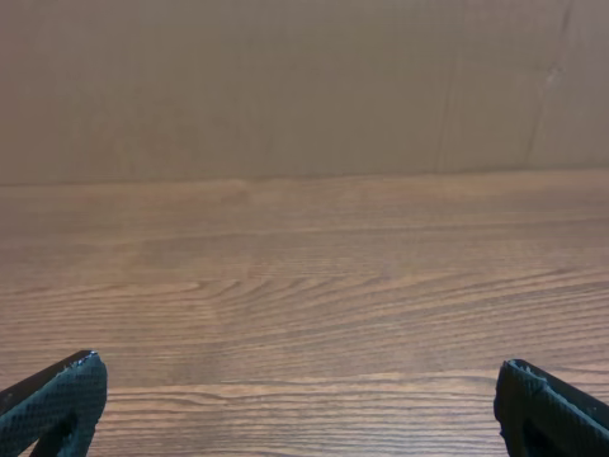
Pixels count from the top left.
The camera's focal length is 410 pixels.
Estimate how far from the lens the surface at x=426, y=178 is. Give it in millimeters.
roughly 614 mm
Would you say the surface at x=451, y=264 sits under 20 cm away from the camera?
nope
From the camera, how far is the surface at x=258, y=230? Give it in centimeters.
roughly 49 cm
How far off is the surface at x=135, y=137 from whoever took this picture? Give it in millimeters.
roughly 580 mm
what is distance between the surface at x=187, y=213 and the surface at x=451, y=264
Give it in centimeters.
roughly 32 cm
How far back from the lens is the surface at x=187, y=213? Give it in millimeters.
roughly 524 mm
